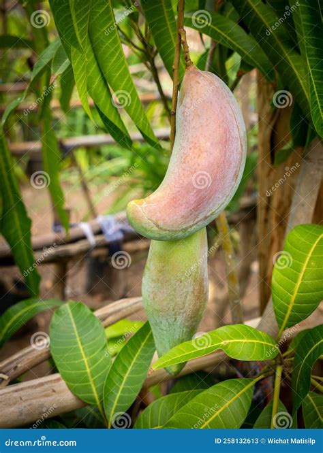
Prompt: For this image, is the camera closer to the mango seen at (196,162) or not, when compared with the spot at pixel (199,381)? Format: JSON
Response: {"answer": true}

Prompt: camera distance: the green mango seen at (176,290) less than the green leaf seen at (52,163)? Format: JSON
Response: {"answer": true}

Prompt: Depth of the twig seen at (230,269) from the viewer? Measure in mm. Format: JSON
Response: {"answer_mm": 938}

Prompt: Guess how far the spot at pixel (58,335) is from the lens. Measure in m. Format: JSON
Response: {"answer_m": 0.893}

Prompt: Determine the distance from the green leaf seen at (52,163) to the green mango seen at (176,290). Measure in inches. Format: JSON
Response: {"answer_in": 17.9}

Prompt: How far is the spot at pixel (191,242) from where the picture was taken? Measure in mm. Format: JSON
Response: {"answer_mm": 667}

